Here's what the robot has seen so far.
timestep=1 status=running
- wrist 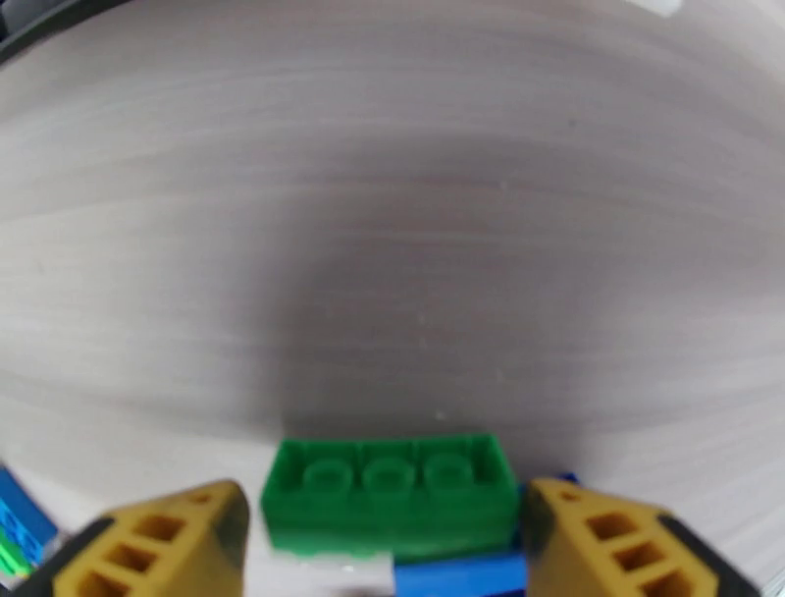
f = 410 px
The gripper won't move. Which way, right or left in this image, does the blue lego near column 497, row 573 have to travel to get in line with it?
left
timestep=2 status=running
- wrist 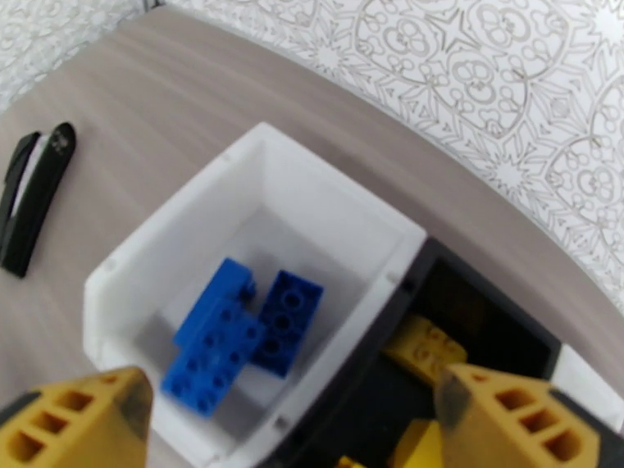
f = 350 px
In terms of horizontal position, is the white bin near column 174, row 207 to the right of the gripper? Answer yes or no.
no
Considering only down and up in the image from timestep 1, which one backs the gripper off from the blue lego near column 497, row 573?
up
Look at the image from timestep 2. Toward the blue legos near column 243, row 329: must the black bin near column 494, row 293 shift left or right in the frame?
left
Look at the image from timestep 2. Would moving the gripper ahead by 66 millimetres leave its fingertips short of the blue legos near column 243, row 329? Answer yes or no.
yes
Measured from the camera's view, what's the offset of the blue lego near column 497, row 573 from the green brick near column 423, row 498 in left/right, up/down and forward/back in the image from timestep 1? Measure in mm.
right: 22 millimetres; down: 29 millimetres; forward: 3 millimetres
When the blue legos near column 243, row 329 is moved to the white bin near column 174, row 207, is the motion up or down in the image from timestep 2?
up
